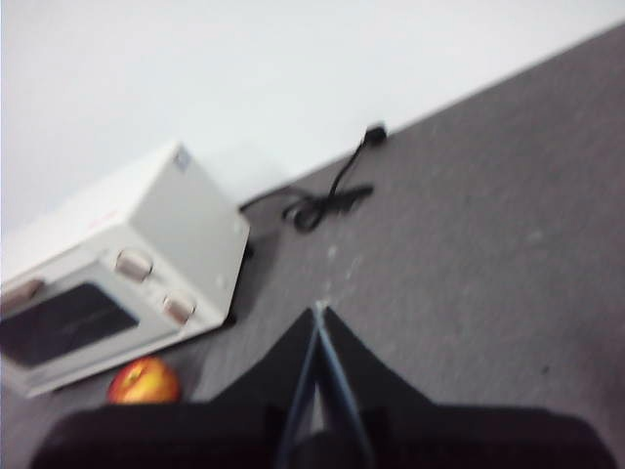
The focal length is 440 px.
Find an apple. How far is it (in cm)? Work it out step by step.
Location: (145, 382)
Endpoints: (112, 380), (178, 380)
Apparent size = 178 - 112 = 66 px
Real size ≈ 7.1 cm
Distance = focal length * real size / apparent size = 440 * 7.1 / 66 = 47.3 cm
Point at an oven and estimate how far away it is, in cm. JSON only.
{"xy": [118, 269], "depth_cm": 47.1}
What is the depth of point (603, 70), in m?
0.59
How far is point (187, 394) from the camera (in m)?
0.52
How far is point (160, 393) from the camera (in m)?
0.48
